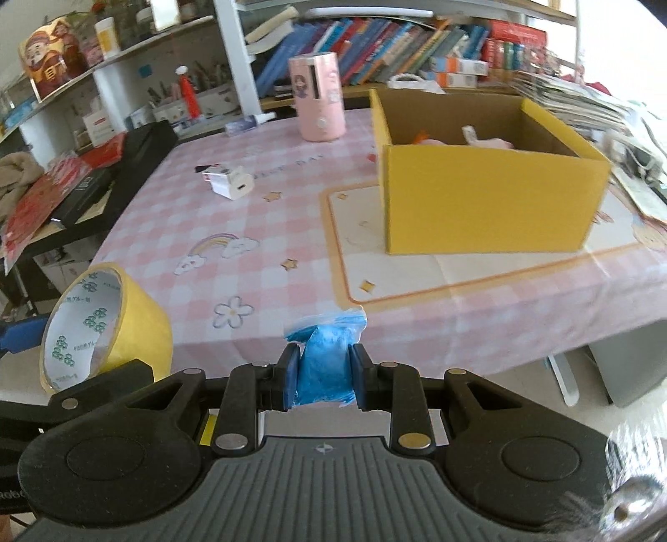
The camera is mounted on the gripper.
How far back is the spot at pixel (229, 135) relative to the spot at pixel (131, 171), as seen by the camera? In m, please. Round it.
Approximately 0.10 meters.
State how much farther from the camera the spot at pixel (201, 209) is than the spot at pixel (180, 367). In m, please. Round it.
Around 0.14 meters, I think.
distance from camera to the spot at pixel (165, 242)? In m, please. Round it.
Roughly 0.38 meters.
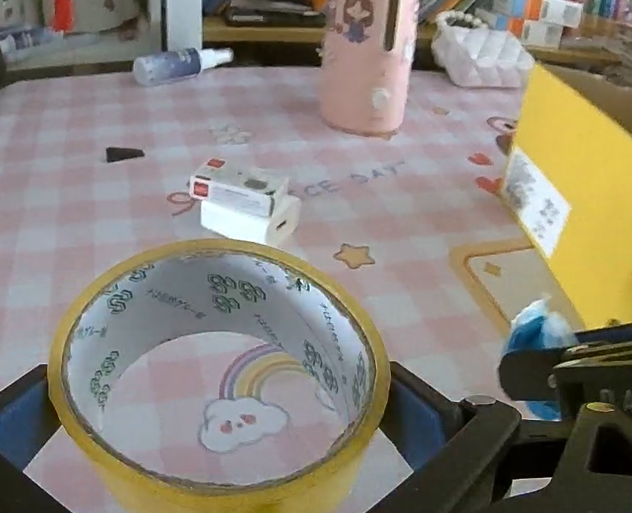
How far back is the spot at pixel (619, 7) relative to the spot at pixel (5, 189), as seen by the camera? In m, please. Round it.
Approximately 0.45 meters.
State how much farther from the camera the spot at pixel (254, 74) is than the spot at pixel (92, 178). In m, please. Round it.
Around 0.21 meters, I think.
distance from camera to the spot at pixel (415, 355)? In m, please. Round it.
Roughly 0.30 meters.
